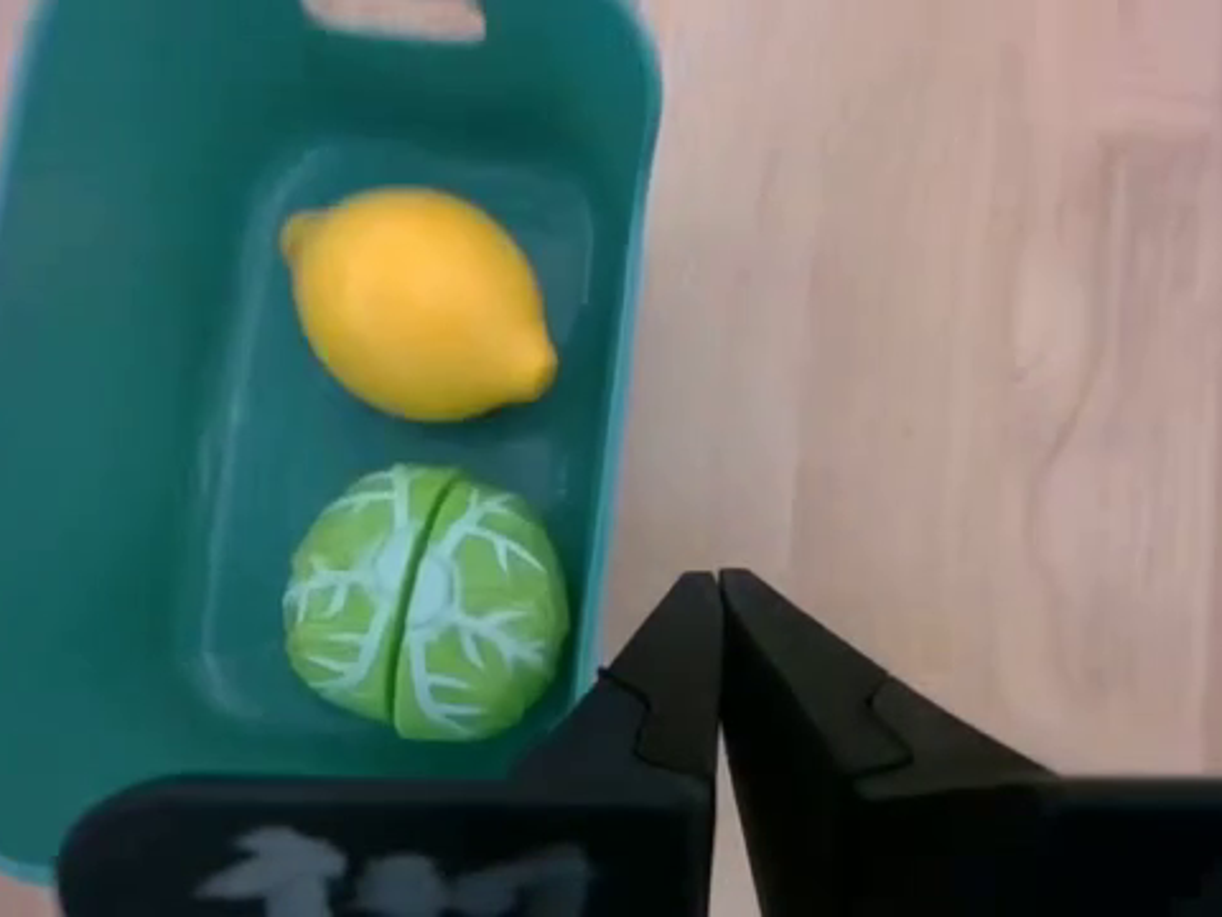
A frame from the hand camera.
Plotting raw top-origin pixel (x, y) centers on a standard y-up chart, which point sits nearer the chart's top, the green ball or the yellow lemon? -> The green ball
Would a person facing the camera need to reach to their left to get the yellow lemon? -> No
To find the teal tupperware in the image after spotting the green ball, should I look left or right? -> Left
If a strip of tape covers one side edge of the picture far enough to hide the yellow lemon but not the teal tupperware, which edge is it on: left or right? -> Right
